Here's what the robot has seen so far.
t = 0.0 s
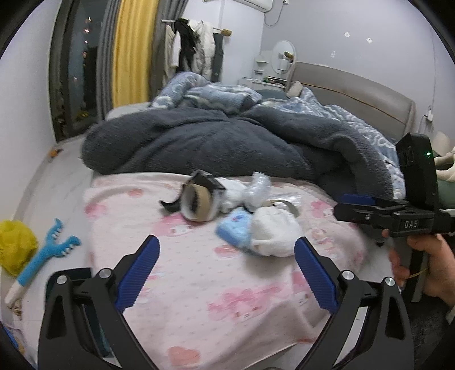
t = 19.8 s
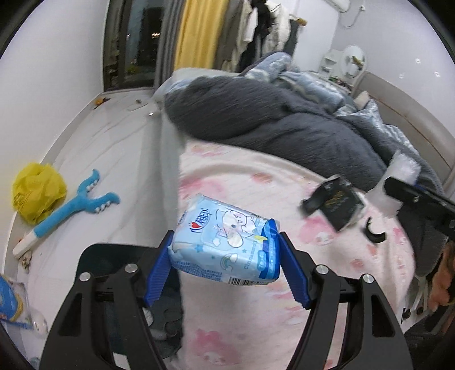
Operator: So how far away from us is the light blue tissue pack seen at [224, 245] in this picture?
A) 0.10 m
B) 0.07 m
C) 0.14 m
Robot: A
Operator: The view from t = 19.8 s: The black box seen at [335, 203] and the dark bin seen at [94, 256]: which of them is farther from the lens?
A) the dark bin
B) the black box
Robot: A
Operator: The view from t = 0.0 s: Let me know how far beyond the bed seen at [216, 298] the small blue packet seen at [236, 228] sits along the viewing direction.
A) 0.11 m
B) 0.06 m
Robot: B
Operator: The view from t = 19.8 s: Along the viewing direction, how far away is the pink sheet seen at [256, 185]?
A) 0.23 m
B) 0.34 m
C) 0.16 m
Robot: A
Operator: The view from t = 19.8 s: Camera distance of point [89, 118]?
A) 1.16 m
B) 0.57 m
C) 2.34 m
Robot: A
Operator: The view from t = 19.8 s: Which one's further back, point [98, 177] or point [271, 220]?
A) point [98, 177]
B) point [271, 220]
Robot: A
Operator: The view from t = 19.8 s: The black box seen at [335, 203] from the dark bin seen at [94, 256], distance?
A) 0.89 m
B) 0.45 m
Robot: B
